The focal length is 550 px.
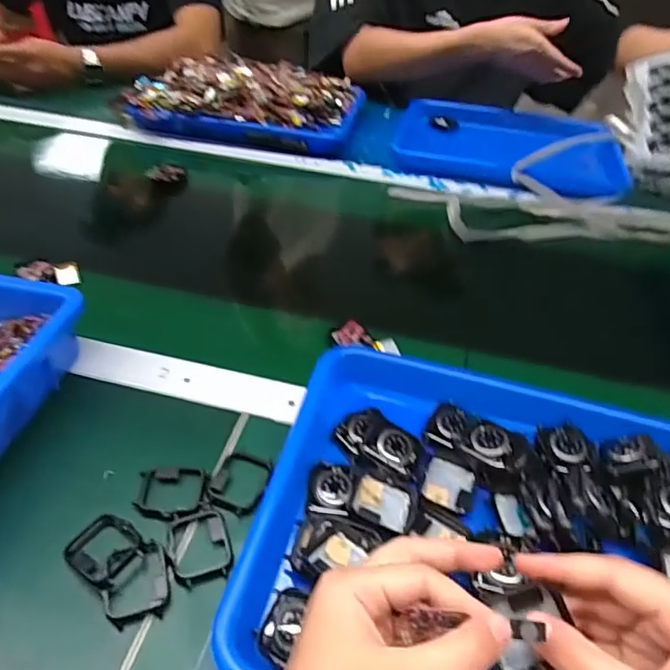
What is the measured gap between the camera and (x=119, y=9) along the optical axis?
1.177 metres

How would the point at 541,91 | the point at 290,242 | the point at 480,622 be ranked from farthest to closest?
the point at 290,242, the point at 541,91, the point at 480,622

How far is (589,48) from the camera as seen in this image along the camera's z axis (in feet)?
3.603

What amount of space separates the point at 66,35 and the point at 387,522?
133.2 centimetres

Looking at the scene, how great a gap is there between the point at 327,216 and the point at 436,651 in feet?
4.765

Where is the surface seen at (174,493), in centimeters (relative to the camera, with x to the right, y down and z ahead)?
(-11.2, 11.1, 38.7)

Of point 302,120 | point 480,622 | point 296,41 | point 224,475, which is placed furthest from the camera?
point 296,41

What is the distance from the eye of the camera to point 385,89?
109.8 cm

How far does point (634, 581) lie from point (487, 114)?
82.1 cm

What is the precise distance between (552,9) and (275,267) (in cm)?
94.3

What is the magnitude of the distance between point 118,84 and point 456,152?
0.617m

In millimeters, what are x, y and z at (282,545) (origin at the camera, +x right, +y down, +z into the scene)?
(-31, 127, 334)

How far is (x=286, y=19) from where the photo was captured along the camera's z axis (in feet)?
4.252

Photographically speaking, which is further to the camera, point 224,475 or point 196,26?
point 196,26

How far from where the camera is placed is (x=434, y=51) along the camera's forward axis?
89.6cm

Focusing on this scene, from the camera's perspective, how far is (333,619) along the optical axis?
0.764ft

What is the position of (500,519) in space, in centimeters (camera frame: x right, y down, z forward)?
(10.6, 11.8, 35.5)

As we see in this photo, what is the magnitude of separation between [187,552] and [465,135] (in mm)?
768

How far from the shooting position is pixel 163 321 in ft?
2.521

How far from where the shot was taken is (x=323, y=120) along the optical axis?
0.871 metres

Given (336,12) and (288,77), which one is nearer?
(288,77)

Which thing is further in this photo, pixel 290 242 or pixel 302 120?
pixel 290 242

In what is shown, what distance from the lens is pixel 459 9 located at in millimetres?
1037
